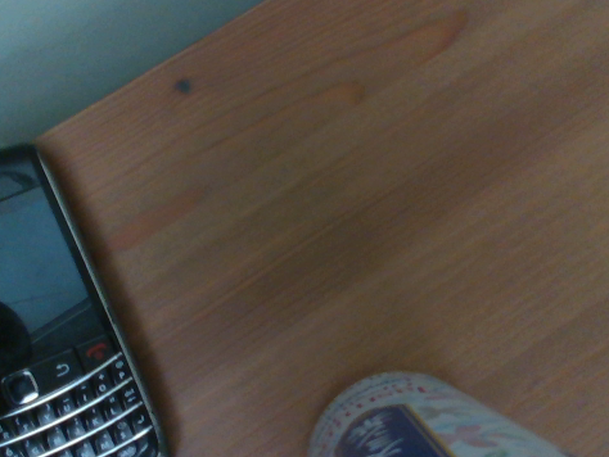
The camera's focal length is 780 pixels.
Prompt: please estimate depth for point (395, 241)
Response: roughly 28.2 centimetres

Prompt: Find a BlackBerry phone and give the pixel.
Response: (37, 357)

